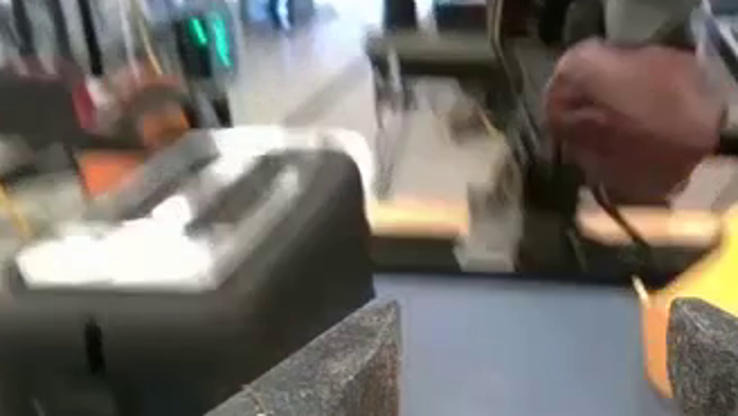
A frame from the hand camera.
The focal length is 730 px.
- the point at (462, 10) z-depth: 101.8 centimeters
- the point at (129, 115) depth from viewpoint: 256.1 centimeters
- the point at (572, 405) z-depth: 48.7 centimeters
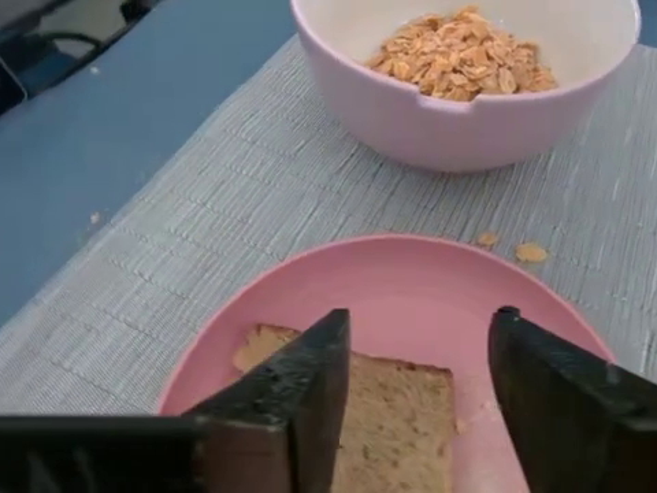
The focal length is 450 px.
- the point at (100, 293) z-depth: 24.4 centimeters
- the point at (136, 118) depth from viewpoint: 31.7 centimeters
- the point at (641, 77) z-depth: 31.7 centimeters
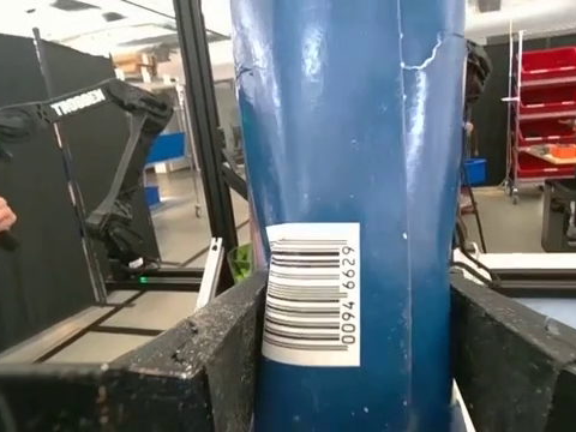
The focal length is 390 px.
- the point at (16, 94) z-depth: 214.5 centimeters
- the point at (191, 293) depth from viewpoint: 76.7 centimeters
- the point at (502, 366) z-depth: 7.0 centimeters
